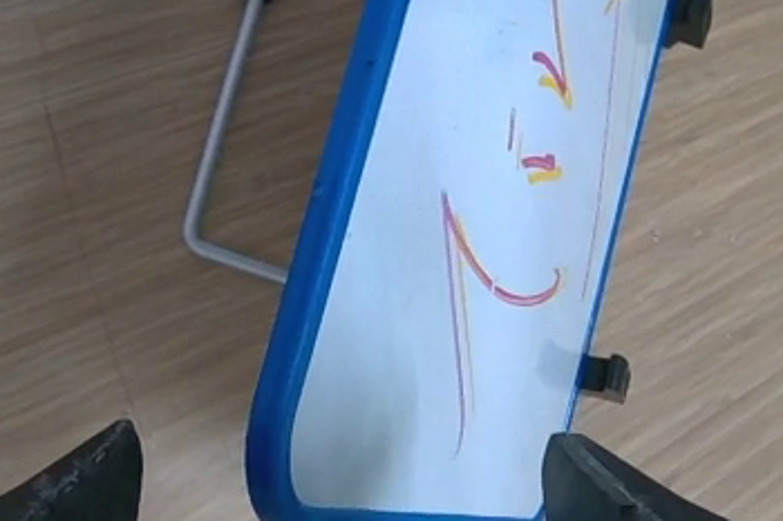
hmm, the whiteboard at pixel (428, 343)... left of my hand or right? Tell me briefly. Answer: That's right.
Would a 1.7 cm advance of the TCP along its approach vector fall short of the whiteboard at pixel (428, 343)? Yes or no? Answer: Yes.
